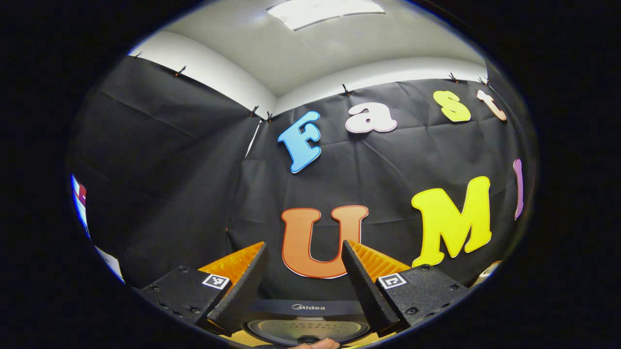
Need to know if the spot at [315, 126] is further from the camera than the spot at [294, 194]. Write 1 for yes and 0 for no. 1
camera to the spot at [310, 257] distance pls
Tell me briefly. Estimated at 41.3cm.
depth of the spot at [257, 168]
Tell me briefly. The camera is 71.1cm from the spot at [257, 168].
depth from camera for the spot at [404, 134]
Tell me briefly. I'd say 47.0cm.
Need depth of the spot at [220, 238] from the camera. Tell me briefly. Close to 52.7cm.
